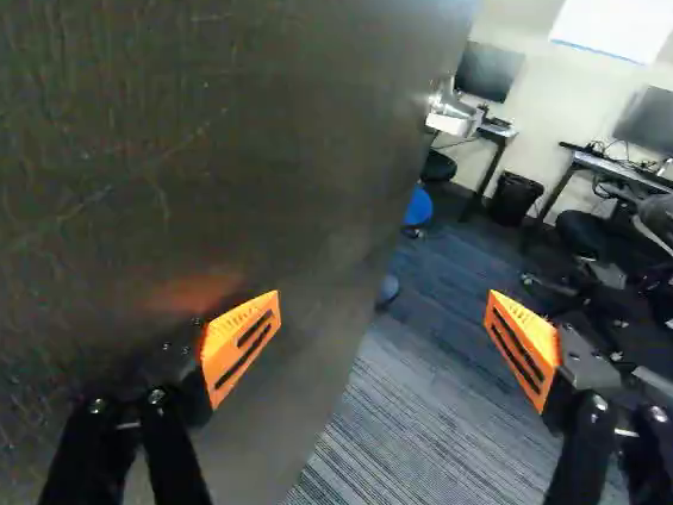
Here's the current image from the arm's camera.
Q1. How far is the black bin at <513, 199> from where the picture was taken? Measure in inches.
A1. 96.5 in

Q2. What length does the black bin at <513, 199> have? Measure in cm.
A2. 45.0 cm

